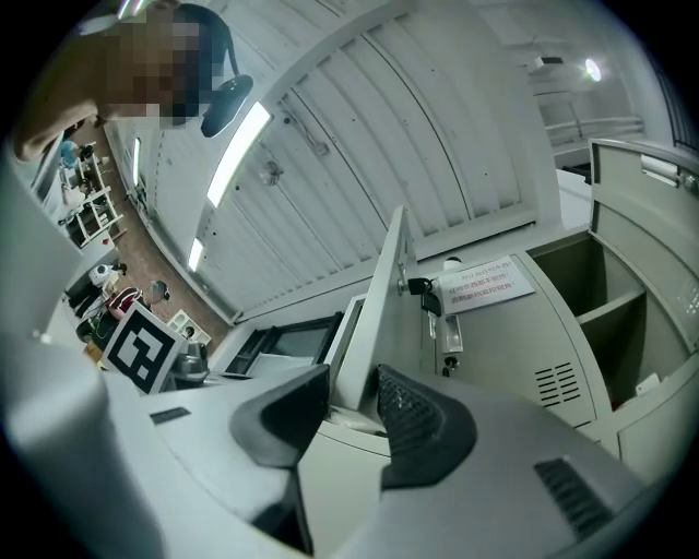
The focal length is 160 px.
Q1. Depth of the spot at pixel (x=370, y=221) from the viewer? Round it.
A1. 152 cm

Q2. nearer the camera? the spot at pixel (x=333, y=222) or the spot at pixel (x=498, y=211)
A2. the spot at pixel (x=498, y=211)

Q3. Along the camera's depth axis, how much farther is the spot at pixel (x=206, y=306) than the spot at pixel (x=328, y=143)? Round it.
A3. 248 cm

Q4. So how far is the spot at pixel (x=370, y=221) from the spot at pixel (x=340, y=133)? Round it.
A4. 82 cm

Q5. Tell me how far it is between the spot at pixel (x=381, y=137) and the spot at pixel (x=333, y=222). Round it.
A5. 90 cm

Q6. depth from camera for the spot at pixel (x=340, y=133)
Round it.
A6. 110 cm

